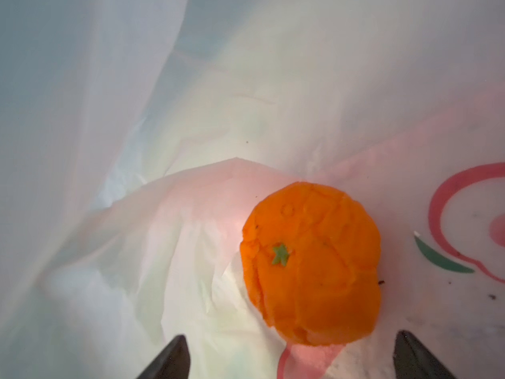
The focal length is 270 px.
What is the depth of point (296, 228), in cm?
11.8
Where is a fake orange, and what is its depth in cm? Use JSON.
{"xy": [309, 248], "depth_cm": 11.2}
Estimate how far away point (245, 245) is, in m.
0.131
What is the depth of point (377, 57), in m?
0.164
